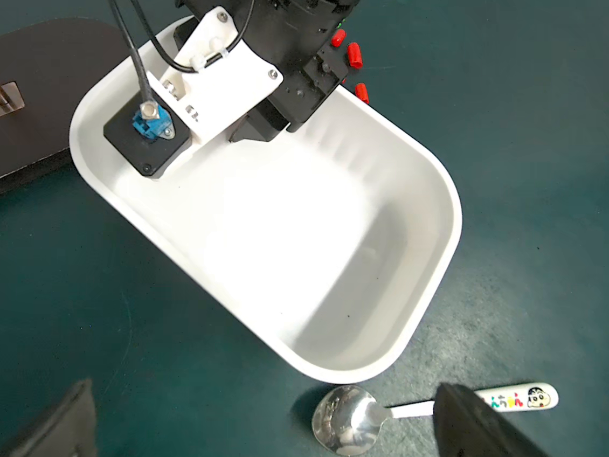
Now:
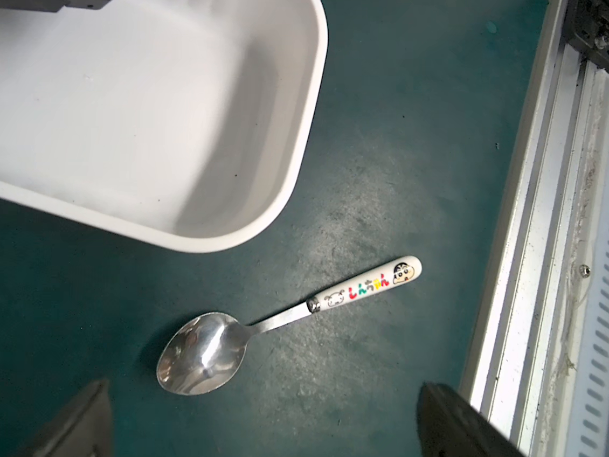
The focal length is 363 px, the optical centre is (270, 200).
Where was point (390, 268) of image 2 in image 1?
[525, 390]
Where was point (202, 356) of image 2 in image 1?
[351, 420]
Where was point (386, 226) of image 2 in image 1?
[519, 348]
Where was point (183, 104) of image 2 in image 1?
[349, 210]
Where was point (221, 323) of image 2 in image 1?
[365, 396]
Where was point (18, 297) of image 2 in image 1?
[217, 332]
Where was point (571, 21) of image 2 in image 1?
out of view
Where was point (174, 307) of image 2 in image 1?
hidden
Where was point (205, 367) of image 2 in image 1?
[354, 431]
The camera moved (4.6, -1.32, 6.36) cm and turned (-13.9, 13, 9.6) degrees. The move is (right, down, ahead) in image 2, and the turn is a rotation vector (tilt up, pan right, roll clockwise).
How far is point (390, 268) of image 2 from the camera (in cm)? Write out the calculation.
In image 1: (525, 390)
Lens distortion: small, but non-square pixels can throw off triangulation
Depth by eye ≈ 24.1 cm
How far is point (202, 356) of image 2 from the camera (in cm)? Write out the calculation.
In image 1: (351, 420)
Lens distortion: small, but non-square pixels can throw off triangulation
Depth by eye ≈ 18.8 cm
